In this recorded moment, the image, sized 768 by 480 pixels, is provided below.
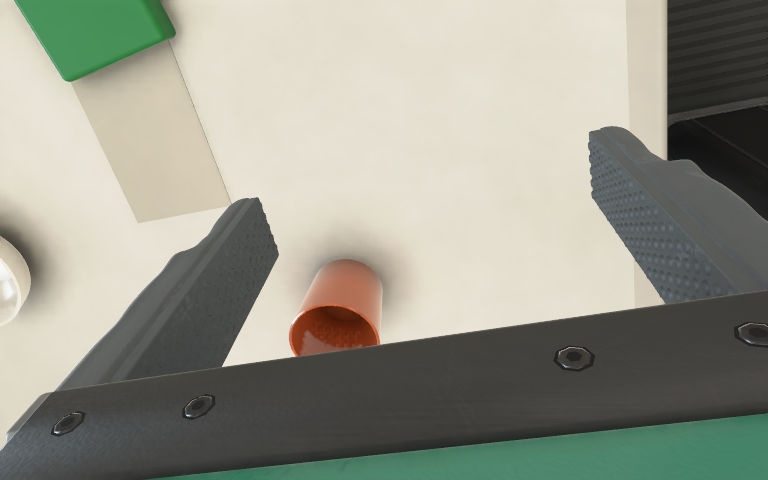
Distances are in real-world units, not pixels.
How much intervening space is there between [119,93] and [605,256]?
1.512ft

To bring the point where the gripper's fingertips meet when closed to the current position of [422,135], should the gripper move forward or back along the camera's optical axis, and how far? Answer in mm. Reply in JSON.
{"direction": "forward", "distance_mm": 281}

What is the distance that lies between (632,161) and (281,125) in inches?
14.70

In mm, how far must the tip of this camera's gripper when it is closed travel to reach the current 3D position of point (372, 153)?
300

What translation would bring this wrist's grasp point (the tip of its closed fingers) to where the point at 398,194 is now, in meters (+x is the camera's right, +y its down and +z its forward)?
(0.000, -0.027, 0.308)

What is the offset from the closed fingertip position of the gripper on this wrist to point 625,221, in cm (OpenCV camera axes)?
(5.2, 1.0, -3.9)

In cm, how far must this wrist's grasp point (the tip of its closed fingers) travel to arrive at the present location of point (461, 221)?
32.1

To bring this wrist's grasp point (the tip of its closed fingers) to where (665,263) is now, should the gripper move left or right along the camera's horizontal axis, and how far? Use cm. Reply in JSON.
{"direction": "right", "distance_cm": 4.8}

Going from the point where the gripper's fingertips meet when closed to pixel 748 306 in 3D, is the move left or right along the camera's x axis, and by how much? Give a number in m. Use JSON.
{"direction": "right", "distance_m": 0.032}

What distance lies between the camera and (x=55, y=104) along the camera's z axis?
480mm

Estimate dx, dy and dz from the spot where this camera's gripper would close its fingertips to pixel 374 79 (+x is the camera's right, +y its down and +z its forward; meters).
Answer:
(-0.021, -0.118, 0.262)

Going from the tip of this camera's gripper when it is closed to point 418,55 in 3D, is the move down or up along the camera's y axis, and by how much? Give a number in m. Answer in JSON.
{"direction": "up", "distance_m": 0.134}

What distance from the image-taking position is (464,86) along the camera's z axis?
0.444 metres

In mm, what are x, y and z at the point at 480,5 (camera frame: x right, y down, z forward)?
(74, -180, 415)

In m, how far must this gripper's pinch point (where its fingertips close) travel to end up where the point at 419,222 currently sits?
0.320

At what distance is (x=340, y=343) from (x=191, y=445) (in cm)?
46.0

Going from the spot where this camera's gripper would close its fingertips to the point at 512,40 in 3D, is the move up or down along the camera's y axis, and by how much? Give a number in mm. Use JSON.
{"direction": "up", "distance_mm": 142}

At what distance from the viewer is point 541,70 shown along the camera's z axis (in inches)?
17.05

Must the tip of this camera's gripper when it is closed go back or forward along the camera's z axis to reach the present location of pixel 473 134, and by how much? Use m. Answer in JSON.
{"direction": "forward", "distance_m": 0.277}

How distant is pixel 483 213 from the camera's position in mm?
495
